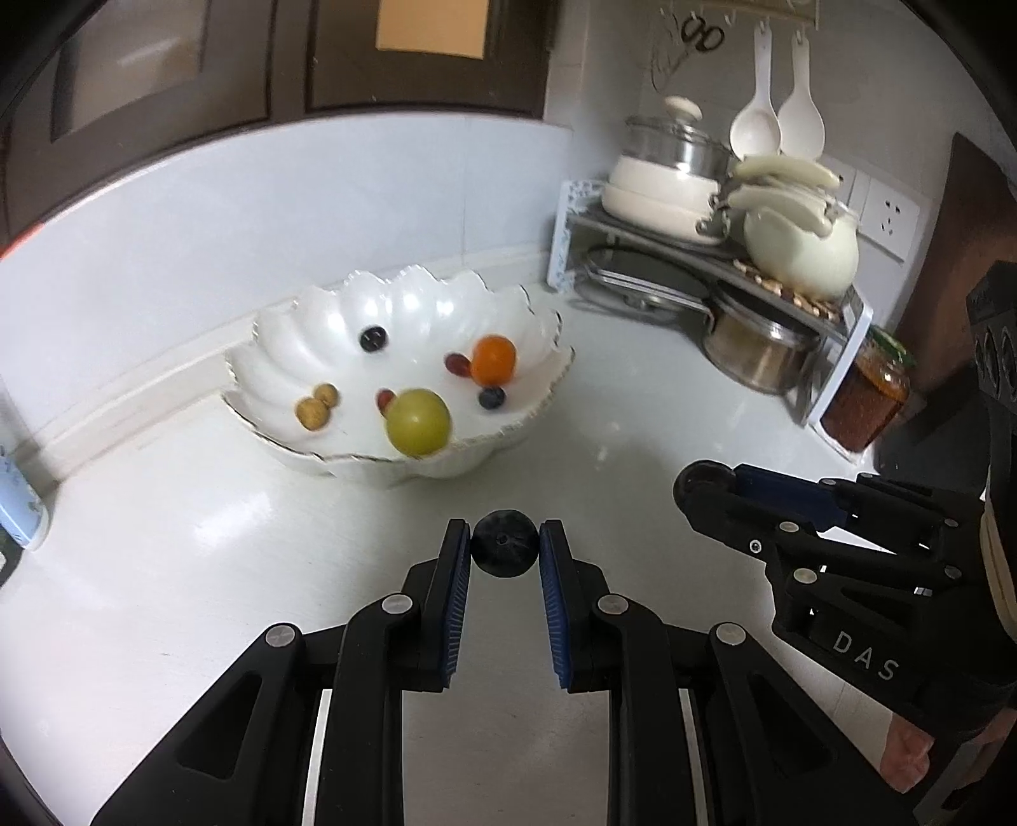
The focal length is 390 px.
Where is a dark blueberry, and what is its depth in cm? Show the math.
Pixel: (505, 555)
Edge pixels: (505, 509), (505, 577)
Size in the image = 577 - 509 = 68 px
Physical size ~ 2.2 cm
Distance = focal length * physical size / size in the image = 390 * 2.2 / 68 = 12.6 cm
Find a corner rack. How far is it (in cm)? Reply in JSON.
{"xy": [730, 255], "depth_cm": 38.7}
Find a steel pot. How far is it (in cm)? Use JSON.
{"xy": [756, 350], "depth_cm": 38.6}
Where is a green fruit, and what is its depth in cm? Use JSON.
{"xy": [417, 421], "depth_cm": 26.5}
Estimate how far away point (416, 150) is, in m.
0.342
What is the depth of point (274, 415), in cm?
27.7
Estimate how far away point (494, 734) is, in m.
0.160
